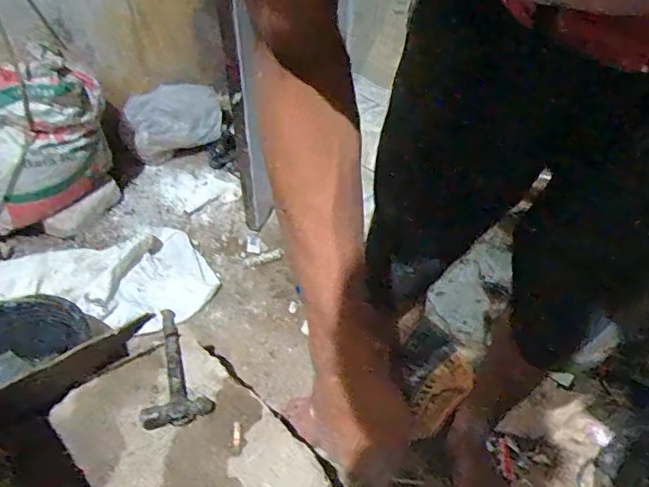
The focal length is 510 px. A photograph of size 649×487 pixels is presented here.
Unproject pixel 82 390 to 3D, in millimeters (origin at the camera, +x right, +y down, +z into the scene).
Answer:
(-369, 223, 779)

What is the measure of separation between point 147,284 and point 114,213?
0.274 m

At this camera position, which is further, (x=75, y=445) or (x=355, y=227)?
(x=75, y=445)

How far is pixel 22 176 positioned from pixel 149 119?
1.286ft

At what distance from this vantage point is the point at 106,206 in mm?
1381

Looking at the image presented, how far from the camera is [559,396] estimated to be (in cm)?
104.0

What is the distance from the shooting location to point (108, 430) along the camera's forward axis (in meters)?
0.731

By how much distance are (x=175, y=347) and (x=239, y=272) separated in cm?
45.0

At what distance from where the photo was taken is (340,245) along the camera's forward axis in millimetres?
410

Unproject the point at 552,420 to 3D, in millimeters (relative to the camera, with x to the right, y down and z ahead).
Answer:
(450, 350, 1021)

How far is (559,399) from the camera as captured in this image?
3.406 ft

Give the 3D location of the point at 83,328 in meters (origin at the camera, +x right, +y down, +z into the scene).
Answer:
(-0.521, 0.184, 1.104)

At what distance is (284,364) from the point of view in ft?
3.591

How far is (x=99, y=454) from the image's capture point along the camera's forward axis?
0.701 metres

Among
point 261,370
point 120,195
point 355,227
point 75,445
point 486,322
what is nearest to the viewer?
point 355,227

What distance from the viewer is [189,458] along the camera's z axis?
709 mm

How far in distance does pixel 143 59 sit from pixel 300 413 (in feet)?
3.791

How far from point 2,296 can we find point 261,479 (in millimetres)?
866

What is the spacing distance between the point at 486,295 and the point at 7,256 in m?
1.195

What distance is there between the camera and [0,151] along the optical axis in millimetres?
1135

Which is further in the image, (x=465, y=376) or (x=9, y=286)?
(x=9, y=286)

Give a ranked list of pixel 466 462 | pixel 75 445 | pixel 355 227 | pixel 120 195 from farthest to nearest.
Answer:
pixel 120 195 > pixel 466 462 > pixel 75 445 > pixel 355 227
